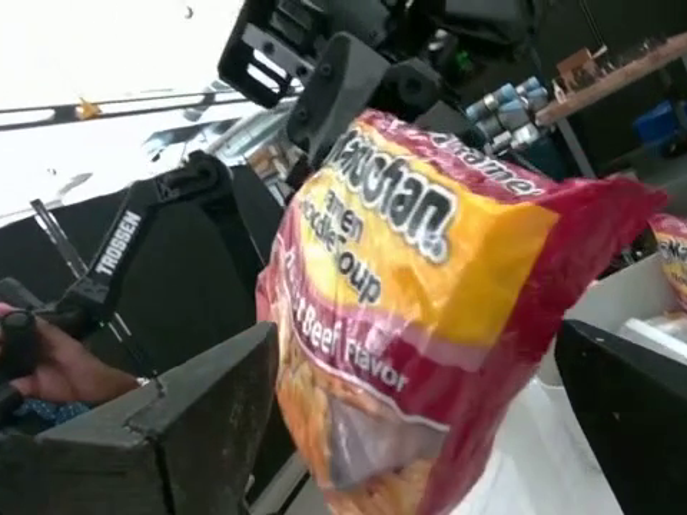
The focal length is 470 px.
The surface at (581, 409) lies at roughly 92 millimetres from the camera.
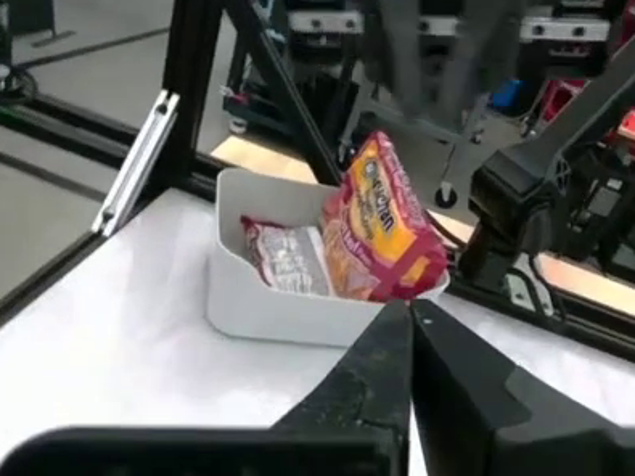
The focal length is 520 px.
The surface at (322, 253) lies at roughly 477 millimetres from the camera.
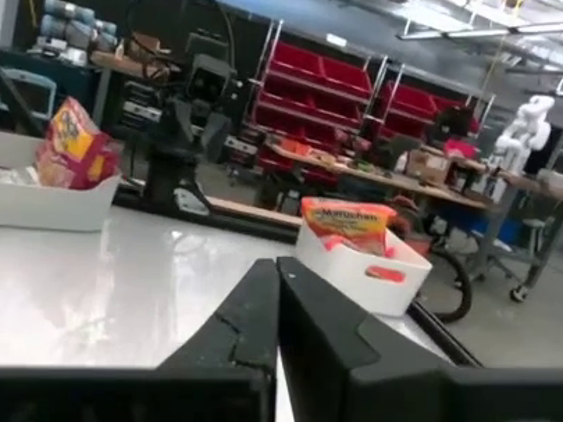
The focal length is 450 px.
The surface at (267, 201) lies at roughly 3201 millimetres from the camera.
